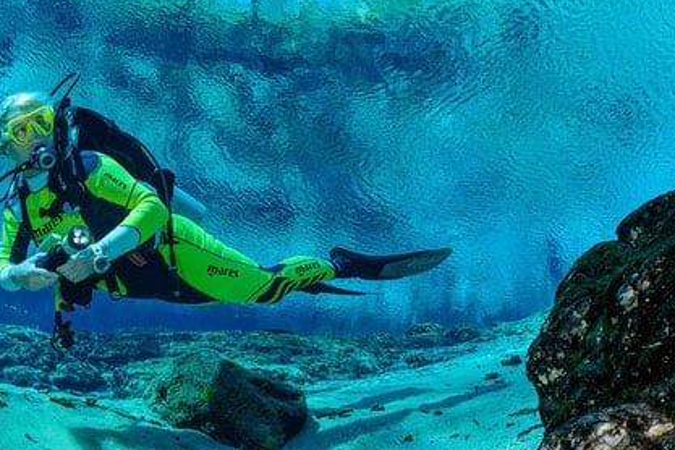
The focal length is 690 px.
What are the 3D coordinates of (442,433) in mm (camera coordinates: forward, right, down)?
(5955, 880, 1760)

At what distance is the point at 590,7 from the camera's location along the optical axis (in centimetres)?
1719

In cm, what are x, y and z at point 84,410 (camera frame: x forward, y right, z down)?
(614, -228, 166)

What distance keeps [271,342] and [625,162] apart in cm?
1825

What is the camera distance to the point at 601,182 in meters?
27.3

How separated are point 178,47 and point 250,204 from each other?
9.44m

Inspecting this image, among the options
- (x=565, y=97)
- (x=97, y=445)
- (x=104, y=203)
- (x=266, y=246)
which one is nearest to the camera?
(x=97, y=445)

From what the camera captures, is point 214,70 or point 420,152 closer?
point 214,70

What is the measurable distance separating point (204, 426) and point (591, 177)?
2368 centimetres

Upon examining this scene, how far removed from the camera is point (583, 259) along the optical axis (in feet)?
10.7

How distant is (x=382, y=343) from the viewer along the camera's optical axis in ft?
42.7

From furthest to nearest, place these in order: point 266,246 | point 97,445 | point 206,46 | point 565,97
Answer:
point 266,246
point 565,97
point 206,46
point 97,445

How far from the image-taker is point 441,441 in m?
5.71

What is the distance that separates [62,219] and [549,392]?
5185 millimetres

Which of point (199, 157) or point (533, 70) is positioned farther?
point (199, 157)

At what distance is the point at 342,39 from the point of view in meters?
18.4

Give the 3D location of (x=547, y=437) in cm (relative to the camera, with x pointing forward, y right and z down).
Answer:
(214, 63, 64)

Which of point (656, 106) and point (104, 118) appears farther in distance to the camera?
point (656, 106)

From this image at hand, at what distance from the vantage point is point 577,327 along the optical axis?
287cm

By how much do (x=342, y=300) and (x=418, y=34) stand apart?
20574 millimetres

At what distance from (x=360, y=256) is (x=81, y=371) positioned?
4.55 m

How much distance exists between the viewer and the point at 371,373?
424 inches

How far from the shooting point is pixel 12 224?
266 inches
